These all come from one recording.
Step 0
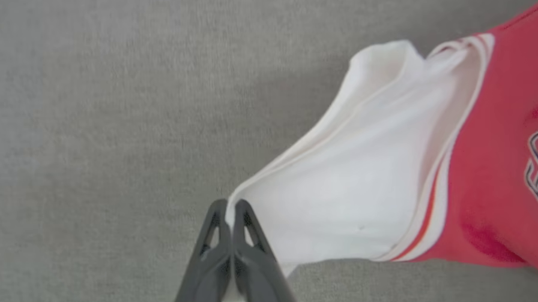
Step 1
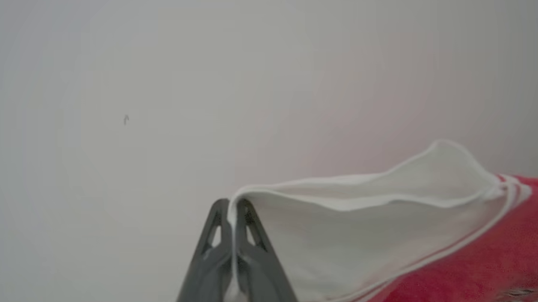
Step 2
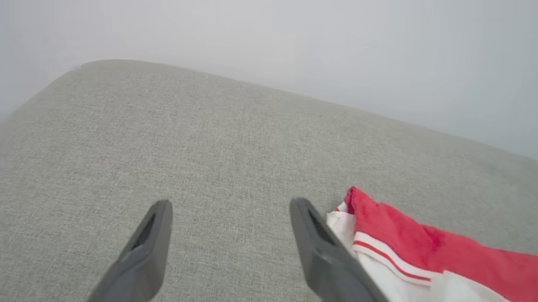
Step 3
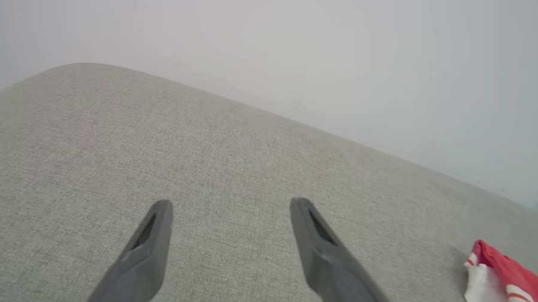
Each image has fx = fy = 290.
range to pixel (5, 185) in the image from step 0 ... 18.2 cm
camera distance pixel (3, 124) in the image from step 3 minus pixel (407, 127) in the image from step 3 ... -41.7 cm
